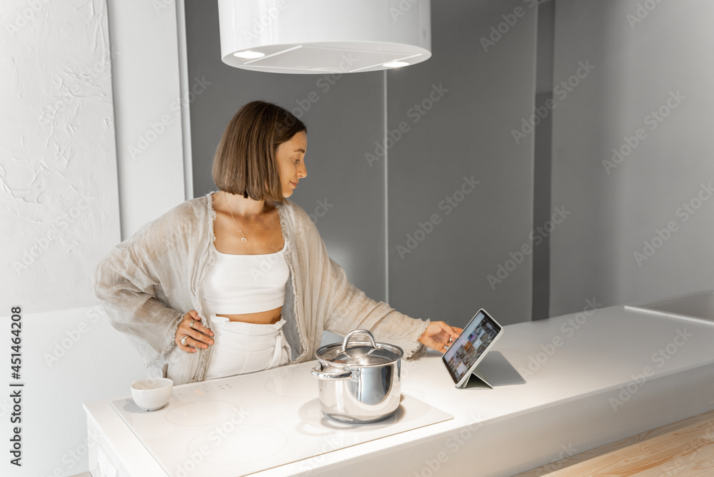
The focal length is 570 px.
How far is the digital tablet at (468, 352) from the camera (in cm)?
136.4
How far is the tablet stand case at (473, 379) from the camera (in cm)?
134.8
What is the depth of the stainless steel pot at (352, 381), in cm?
109.3
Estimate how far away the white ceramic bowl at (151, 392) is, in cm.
119.7
